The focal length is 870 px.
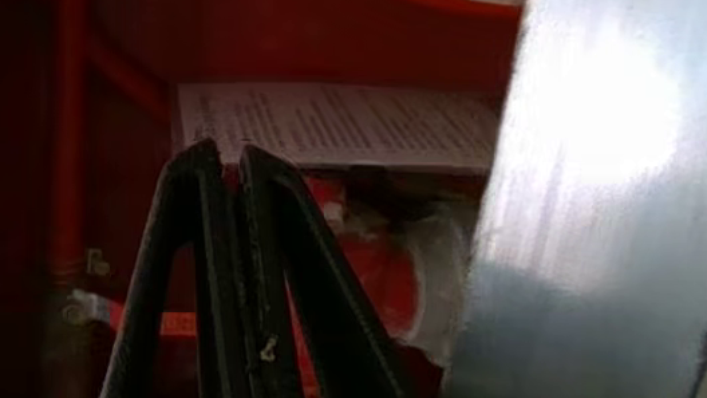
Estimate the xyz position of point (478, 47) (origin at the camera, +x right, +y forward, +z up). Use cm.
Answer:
(7.9, 61.1, 10.2)

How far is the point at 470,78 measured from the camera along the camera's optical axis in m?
0.617

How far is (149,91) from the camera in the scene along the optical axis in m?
0.552

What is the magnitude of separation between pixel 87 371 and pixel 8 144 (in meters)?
0.154

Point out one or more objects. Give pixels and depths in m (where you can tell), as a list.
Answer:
- thin whitish printed inspection card (339,123): 0.499 m
- silver-framed door (620,153)

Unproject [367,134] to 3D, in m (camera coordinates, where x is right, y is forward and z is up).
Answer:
(0.005, 0.485, 0.035)

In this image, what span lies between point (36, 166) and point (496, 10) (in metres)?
0.280

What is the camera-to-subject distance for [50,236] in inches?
20.04

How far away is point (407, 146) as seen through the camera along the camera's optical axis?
0.472 m

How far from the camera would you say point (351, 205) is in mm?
544

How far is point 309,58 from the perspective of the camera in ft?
1.911

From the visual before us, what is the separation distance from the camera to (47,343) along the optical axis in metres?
0.529

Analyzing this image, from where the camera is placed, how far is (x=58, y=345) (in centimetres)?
53.1
